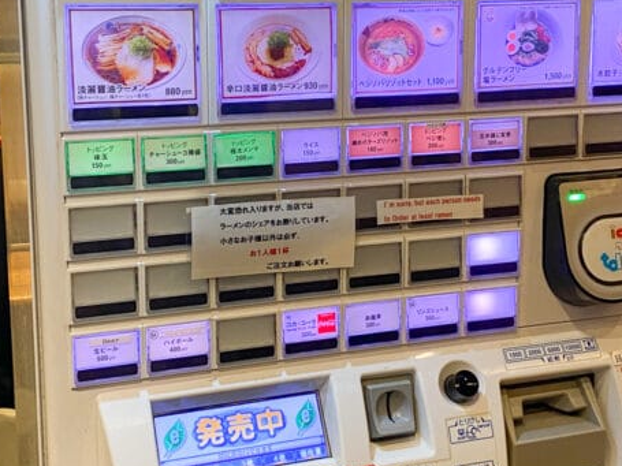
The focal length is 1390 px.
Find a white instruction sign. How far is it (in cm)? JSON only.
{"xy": [272, 237], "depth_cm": 130.1}
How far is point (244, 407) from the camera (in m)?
1.328
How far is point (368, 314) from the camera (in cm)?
135.4
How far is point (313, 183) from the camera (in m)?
1.318
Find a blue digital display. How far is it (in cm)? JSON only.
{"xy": [238, 435], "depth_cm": 131.8}
